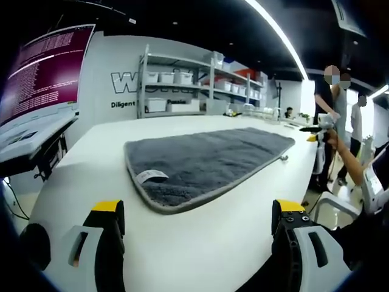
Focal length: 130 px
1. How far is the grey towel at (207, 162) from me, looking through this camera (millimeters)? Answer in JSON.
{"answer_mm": 284}
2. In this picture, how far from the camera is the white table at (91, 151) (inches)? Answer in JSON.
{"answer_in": 12.3}
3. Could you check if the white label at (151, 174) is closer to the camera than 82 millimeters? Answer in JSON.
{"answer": false}
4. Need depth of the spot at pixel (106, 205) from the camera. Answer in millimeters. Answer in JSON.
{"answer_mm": 78}
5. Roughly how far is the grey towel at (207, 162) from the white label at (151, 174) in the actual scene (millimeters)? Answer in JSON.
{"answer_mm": 129}
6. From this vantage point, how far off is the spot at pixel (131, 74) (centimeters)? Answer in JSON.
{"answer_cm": 215.1}
